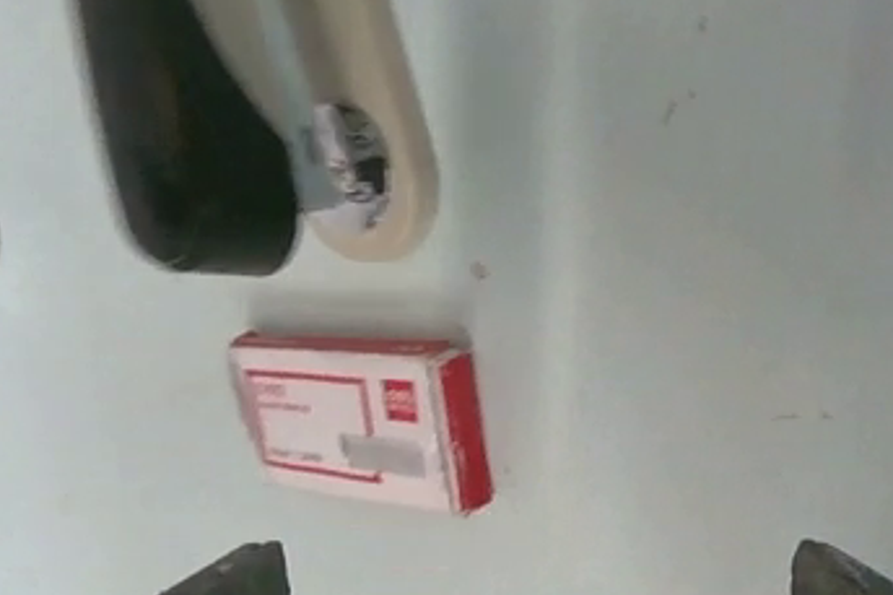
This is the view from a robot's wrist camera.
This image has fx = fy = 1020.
Tell me the along-axis distance from the gripper's tips to the box @ (x=356, y=417). Measure in cm. Number only.
Answer: 7.6
Give the lateral move that would center the gripper on the box @ (x=356, y=417). Measure in cm. Number only. Positive means left.
Answer: 4.3
